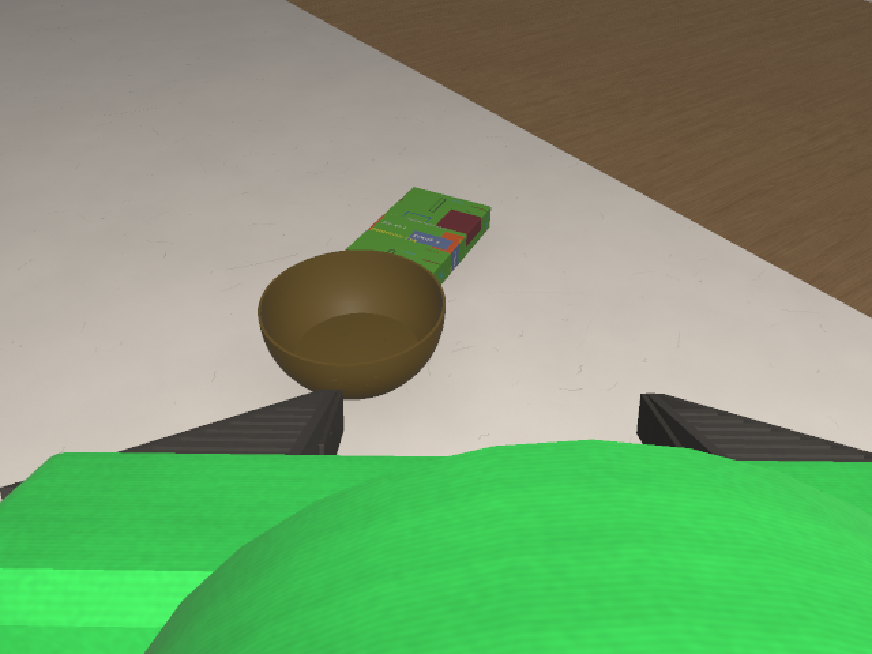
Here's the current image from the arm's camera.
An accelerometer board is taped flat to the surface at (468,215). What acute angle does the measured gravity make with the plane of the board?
90°.

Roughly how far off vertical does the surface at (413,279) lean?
8°.

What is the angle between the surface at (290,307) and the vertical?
21°.

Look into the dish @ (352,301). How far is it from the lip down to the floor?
3.0 cm.

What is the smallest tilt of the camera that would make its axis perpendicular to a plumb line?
40°.

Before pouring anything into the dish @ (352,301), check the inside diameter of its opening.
7.8 cm.

